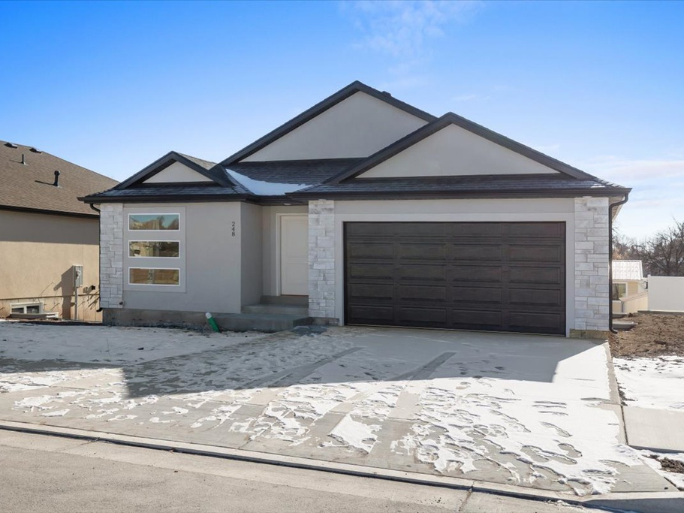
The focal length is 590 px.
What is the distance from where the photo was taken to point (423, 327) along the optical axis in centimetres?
1261

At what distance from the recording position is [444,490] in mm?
4665

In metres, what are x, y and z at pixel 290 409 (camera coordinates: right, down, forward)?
(-0.59, 1.75, 6.73)

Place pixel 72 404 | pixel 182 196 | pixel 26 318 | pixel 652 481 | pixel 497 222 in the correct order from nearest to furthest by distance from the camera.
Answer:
pixel 652 481 → pixel 72 404 → pixel 497 222 → pixel 182 196 → pixel 26 318

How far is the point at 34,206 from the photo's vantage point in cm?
1981

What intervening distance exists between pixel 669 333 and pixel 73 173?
22.3 m

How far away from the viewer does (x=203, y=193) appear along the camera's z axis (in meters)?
14.2

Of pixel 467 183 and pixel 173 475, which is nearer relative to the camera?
pixel 173 475

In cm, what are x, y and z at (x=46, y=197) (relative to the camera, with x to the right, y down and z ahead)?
(-1045, -210, 2098)

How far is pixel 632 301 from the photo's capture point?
27.4 metres

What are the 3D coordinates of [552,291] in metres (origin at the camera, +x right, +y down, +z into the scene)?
(4.23, 0.69, 11.69)

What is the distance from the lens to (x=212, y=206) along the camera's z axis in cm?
1421

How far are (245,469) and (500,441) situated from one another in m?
2.40

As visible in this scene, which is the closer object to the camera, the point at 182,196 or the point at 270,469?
the point at 270,469

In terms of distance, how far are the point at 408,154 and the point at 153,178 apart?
6779 mm

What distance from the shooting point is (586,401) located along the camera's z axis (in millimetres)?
6912

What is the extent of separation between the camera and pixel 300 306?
1419 cm

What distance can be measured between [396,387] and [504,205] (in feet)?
18.8

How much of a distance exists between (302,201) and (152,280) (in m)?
4.37

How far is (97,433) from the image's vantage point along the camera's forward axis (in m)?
6.12

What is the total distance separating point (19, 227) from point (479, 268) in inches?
609

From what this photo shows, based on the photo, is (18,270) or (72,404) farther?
(18,270)

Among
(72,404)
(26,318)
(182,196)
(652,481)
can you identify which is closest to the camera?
(652,481)
